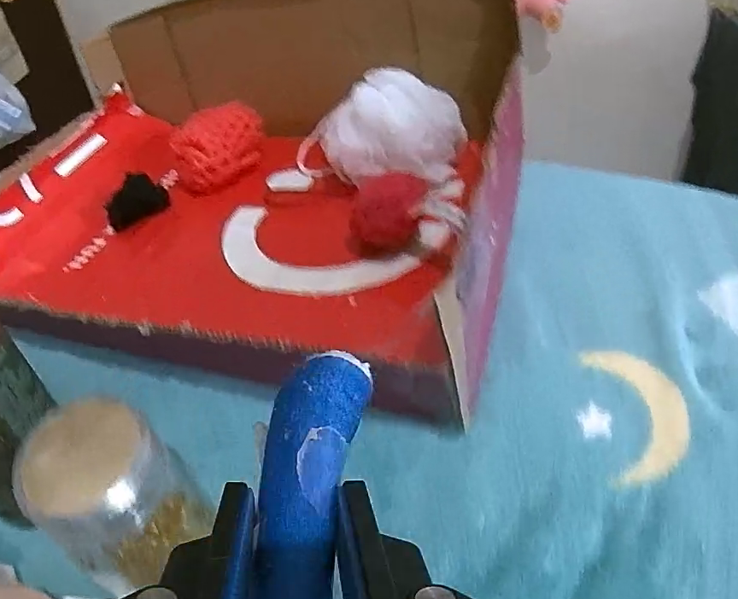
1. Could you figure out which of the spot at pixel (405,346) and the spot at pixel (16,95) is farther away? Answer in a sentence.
Of the spot at pixel (405,346) and the spot at pixel (16,95), the one farther from the camera is the spot at pixel (16,95).
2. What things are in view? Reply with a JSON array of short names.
["open cardboard box", "white mesh puff", "red mesh ball", "dark red ball", "small black object", "blue cylindrical object", "clear jar", "light blue cloth", "black gripper"]
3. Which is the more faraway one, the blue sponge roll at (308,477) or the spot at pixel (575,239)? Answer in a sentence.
From the camera's viewpoint, the farther of the blue sponge roll at (308,477) and the spot at pixel (575,239) is the spot at pixel (575,239).
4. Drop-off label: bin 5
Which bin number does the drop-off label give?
Bin 5
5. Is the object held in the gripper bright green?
No, it's blue.
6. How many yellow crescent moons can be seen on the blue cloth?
There is one yellow crescent moon on the cloth.
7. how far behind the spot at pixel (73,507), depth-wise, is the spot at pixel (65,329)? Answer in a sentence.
How much farther the spot at pixel (65,329) is than the spot at pixel (73,507) from the camera: 14 cm.
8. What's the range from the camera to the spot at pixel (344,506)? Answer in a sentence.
The spot at pixel (344,506) has a depth from the camera of 11 cm.
